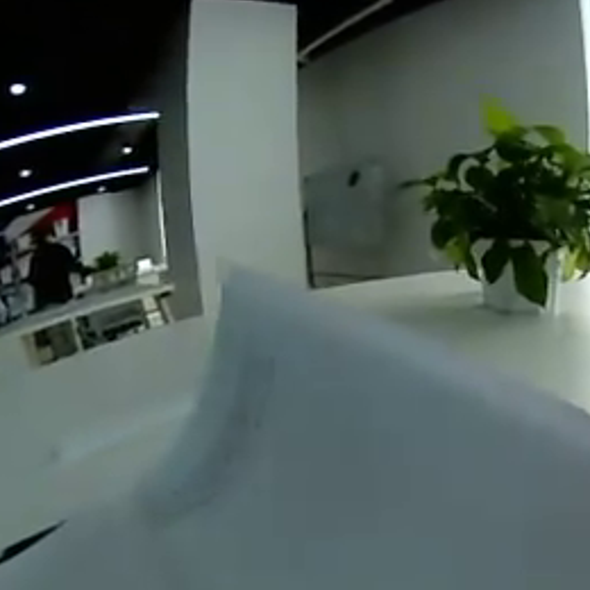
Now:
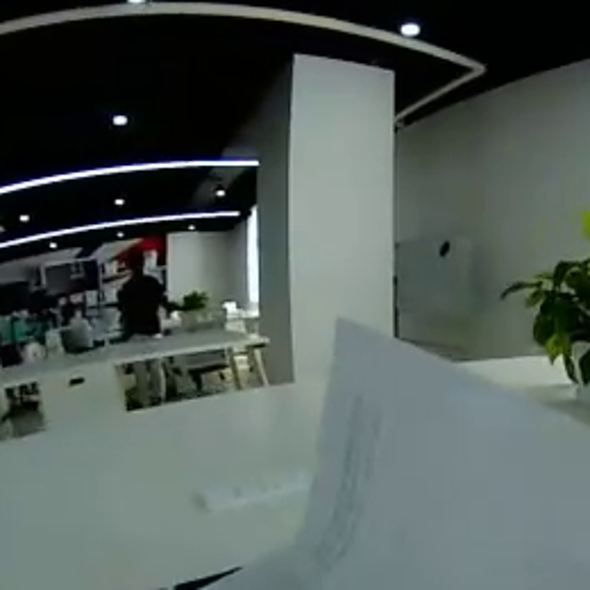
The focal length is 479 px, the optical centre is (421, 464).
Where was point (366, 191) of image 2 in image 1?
[269, 128]
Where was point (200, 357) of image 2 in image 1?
[113, 315]
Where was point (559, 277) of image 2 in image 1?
[455, 173]
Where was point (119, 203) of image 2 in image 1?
[25, 174]
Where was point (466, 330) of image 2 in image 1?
[378, 257]
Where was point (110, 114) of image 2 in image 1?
[8, 85]
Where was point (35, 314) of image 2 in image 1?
out of view
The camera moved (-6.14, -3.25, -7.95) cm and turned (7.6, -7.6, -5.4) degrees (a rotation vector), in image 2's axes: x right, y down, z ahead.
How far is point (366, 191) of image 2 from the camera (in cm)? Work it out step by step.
In image 1: (269, 128)
Lens distortion: too large to triangulate
Depth by eye ≈ 265.1 cm
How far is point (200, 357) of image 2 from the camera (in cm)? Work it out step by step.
In image 1: (113, 315)
Lens distortion: too large to triangulate
Depth by eye ≈ 378.0 cm
